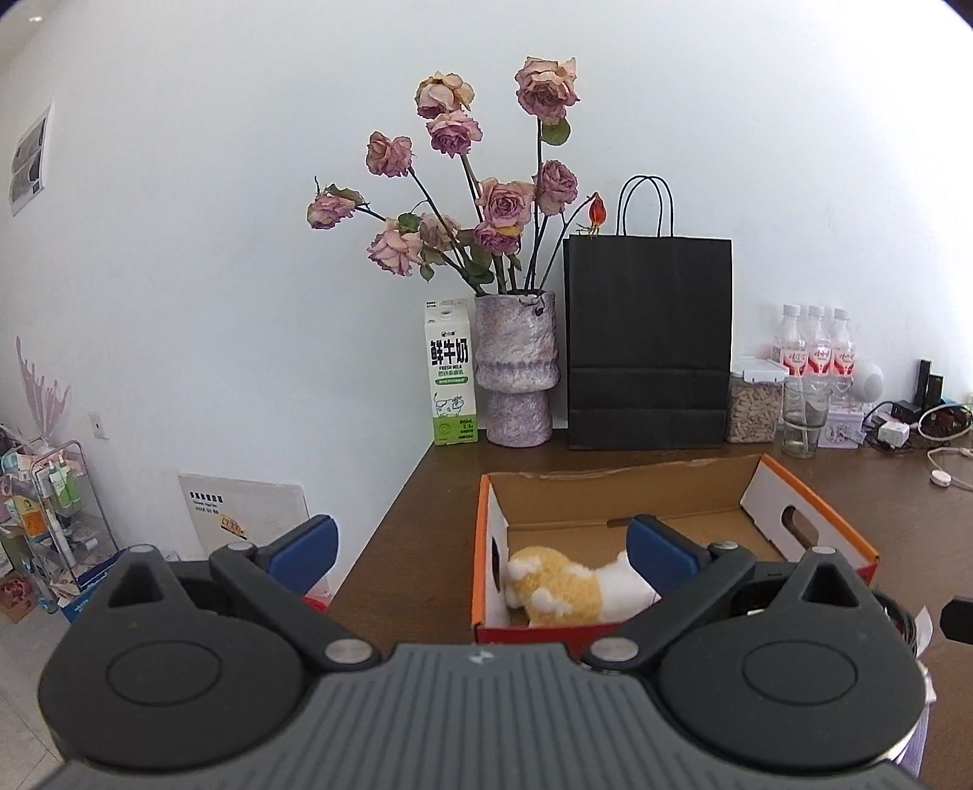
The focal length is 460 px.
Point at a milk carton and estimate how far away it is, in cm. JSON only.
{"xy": [452, 370], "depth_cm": 72.7}
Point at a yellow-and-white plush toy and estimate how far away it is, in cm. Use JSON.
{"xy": [565, 586], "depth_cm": 31.3}
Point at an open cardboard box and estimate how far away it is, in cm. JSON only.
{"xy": [809, 517], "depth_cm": 35.7}
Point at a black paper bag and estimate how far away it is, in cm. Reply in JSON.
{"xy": [647, 340], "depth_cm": 65.1}
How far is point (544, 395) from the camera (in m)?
0.725
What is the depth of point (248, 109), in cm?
72.2
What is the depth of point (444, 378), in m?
0.730
